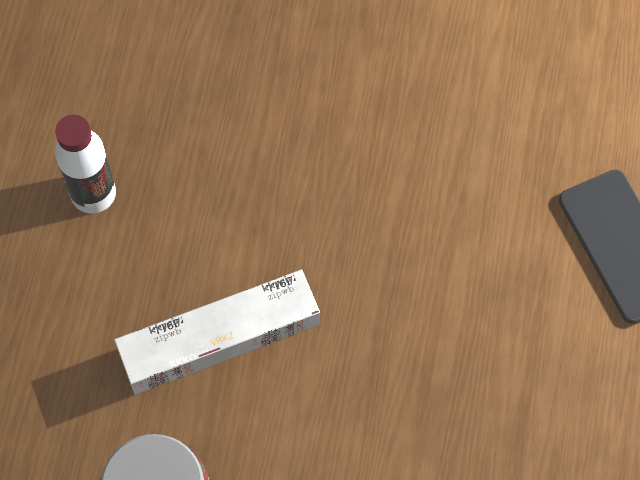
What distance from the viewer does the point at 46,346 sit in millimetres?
1433

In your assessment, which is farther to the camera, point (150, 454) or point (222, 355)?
point (222, 355)

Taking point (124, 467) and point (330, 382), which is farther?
point (330, 382)

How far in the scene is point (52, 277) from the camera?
1.458 metres

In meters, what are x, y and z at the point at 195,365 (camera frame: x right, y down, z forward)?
(-0.112, 0.112, 1.407)

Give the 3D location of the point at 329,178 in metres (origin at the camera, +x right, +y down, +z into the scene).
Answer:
(0.009, -0.059, 1.496)

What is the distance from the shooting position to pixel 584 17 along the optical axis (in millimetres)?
1560

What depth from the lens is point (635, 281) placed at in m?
1.451

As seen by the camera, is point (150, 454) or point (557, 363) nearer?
point (150, 454)

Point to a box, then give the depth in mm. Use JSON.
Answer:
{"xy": [218, 331], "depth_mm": 1401}

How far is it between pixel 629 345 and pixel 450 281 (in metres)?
0.173

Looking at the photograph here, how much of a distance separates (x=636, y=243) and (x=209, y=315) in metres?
0.404

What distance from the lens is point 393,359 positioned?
1.431 m

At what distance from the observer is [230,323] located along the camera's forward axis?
1404 mm

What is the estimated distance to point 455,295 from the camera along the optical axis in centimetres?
145.4

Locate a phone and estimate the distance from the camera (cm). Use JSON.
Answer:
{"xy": [609, 235], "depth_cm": 146.7}

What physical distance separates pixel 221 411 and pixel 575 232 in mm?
371

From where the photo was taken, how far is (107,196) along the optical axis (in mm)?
1463

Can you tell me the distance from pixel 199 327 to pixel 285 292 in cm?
8.3
